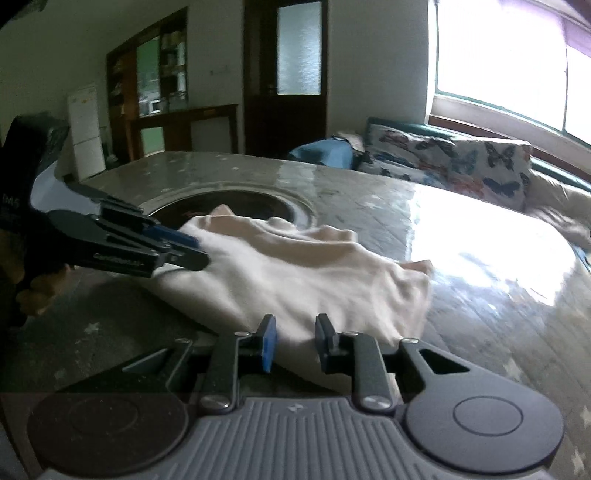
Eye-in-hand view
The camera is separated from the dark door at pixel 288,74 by 2.31 m.
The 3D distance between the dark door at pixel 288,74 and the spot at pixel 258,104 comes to 0.44 m.
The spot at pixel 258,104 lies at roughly 2.41 m from the camera.
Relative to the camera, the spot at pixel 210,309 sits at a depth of 0.18 m.
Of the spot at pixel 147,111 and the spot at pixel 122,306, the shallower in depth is the spot at pixel 122,306.
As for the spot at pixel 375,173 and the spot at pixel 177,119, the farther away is the spot at pixel 177,119.
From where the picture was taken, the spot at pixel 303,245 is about 0.23 m away.
